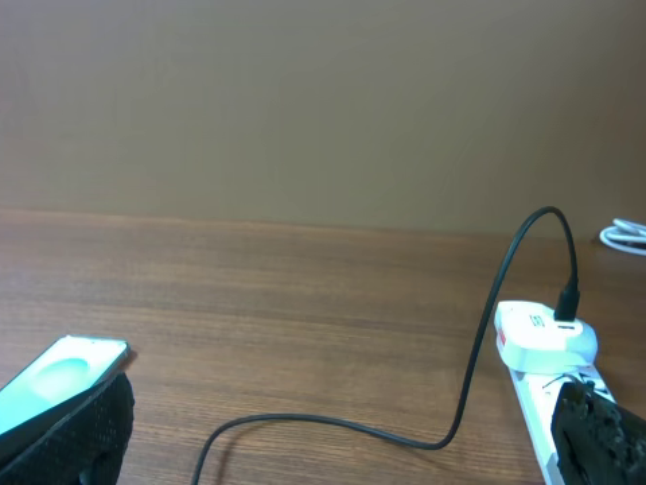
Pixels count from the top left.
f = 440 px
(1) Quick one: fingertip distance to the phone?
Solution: 354 mm.
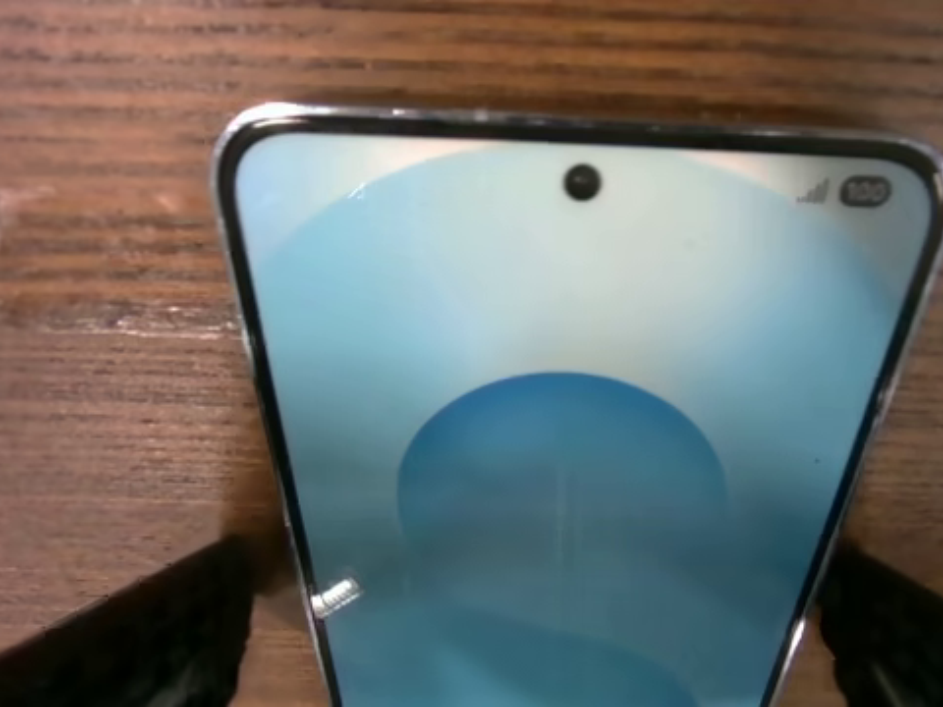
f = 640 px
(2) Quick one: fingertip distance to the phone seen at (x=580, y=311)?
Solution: 45 mm.
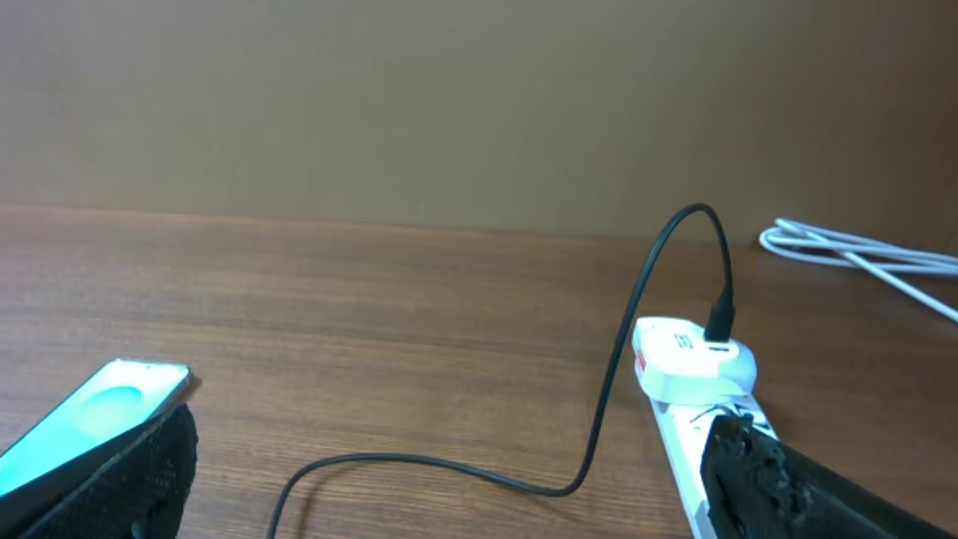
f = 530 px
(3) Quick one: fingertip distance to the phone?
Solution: 354 mm.
